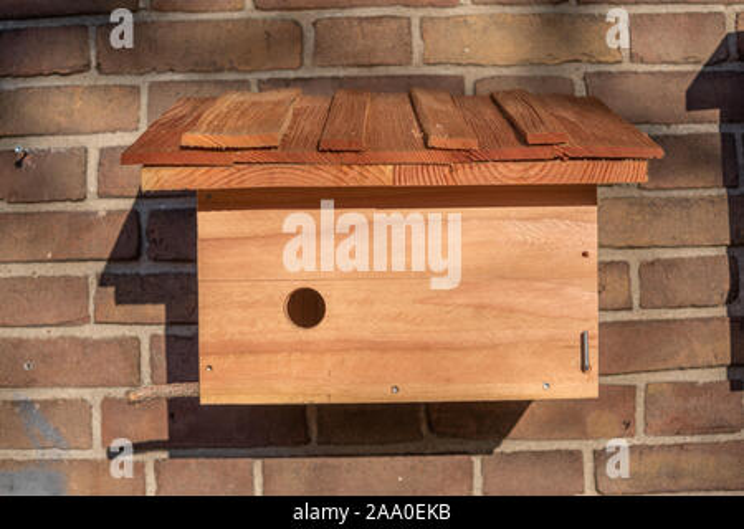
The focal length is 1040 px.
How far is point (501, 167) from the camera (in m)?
0.844
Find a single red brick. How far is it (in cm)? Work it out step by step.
Position in the image: (369, 476)
Endpoints: (263, 476), (472, 475)
Apparent span = √((472 - 263)² + (476 - 475)²) = 209 px
Real span ≈ 22.1 cm
Depth = focal length · real span / apparent span = 1040 · 22.1 / 209 = 110.0 cm
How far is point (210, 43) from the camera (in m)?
1.078
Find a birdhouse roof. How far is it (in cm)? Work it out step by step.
Position in the image: (395, 139)
Endpoints: (138, 139), (658, 149)
Apparent span = √((658 - 138)² + (149 - 139)²) = 520 px
Real span ≈ 42.9 cm
Depth = focal length · real span / apparent span = 1040 · 42.9 / 520 = 85.8 cm
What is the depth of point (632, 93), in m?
1.079
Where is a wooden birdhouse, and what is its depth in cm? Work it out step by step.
Position in the image: (395, 243)
Endpoints: (143, 189), (594, 248)
Apparent span = √((594 - 143)² + (248 - 189)²) = 455 px
Real span ≈ 38.8 cm
Depth = focal length · real span / apparent span = 1040 · 38.8 / 455 = 88.7 cm
